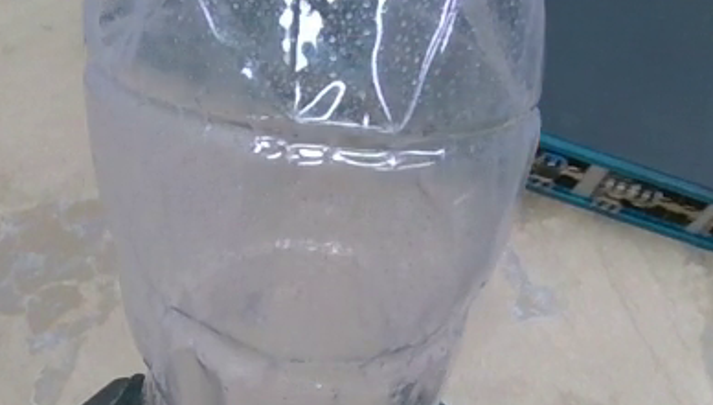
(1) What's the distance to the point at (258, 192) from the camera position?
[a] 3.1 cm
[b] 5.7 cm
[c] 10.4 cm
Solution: [c]
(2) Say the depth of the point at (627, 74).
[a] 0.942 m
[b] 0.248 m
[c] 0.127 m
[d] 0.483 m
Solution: [d]
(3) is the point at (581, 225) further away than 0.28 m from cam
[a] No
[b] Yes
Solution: [b]
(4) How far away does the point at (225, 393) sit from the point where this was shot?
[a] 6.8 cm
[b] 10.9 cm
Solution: [b]
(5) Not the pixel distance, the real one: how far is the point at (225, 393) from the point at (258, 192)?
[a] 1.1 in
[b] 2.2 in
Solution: [a]
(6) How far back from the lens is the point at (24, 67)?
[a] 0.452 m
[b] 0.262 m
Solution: [a]
